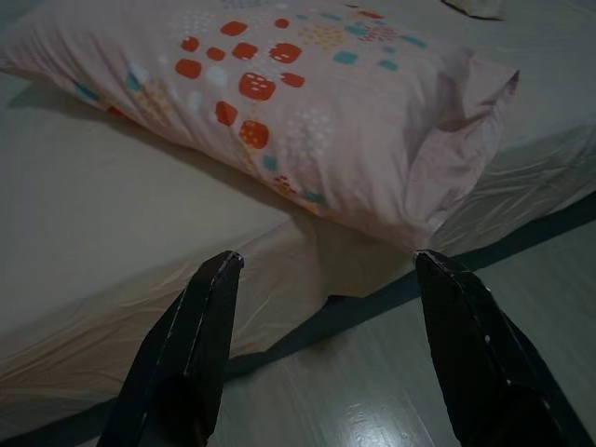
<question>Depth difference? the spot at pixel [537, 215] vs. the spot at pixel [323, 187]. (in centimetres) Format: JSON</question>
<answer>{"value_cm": 32.1}</answer>
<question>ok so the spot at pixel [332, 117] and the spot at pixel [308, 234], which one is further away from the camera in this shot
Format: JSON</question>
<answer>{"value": "spot at pixel [308, 234]"}</answer>
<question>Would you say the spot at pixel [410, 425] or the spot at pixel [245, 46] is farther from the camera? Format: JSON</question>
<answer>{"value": "spot at pixel [410, 425]"}</answer>
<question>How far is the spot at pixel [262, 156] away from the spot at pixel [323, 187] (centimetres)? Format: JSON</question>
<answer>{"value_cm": 9.1}</answer>
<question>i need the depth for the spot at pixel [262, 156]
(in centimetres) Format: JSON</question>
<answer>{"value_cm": 46.7}</answer>
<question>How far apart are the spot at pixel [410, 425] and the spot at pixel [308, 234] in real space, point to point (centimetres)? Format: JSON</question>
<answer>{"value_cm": 50.7}</answer>
